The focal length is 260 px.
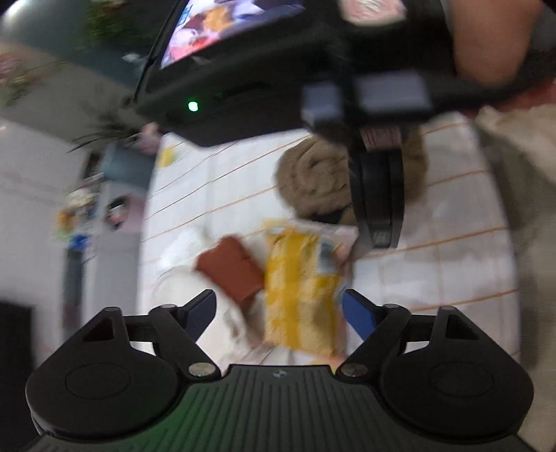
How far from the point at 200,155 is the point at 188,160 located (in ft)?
0.122

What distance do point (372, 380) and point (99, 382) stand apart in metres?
0.072

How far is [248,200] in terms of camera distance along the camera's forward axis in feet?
0.973

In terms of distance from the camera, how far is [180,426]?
0.134 ft

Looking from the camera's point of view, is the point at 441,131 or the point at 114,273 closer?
the point at 441,131

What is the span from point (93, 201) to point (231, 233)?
5.291 feet

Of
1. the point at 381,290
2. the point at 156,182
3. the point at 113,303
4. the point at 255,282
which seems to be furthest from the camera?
the point at 113,303

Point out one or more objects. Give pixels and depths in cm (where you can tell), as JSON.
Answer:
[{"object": "rust-brown sponge", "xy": [230, 271], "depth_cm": 27.6}, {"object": "plush dog", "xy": [312, 181]}, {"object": "yellow snack packet", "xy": [300, 288]}]

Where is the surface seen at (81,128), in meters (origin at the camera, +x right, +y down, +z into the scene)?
(-1.455, -0.750, 1.390)

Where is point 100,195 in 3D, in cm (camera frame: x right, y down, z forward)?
(-119.7, -23.0, 144.0)

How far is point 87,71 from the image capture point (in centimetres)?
136.7

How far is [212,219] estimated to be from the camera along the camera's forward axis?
1.097 feet

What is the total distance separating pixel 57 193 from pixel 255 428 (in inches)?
76.32

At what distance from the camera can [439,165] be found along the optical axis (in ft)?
0.566

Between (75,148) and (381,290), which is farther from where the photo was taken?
(75,148)

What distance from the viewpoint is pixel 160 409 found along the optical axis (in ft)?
0.141

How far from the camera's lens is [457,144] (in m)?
0.164

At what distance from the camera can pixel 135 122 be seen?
177.5cm
